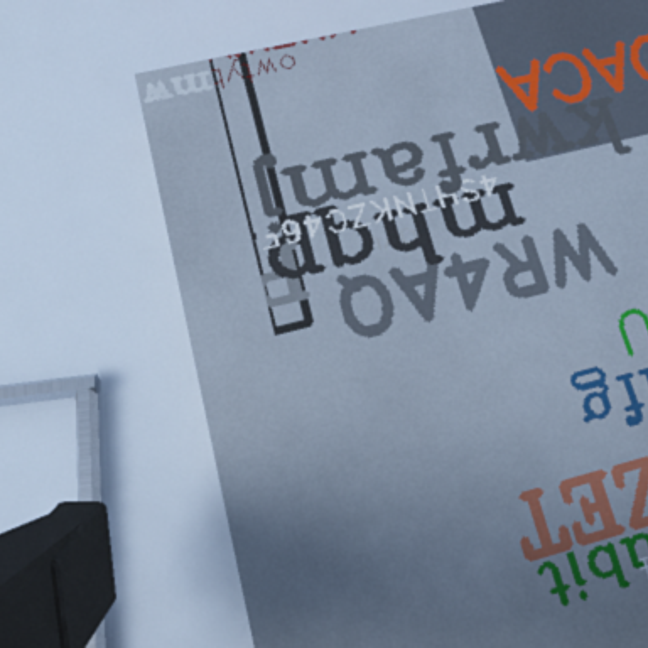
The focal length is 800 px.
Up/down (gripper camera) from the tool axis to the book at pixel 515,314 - Up
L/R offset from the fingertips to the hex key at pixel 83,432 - Left: 7cm
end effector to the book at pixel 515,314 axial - 3cm
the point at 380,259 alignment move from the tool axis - Left: 1cm, up: 5cm
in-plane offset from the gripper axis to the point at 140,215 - Left: 6cm, up: 5cm
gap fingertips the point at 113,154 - 12cm
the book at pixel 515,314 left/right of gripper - Right
